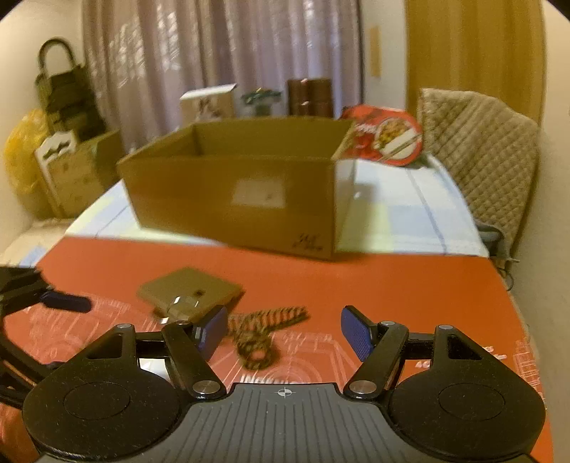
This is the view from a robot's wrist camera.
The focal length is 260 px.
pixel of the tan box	(188, 290)
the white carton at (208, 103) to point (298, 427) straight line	643 mm
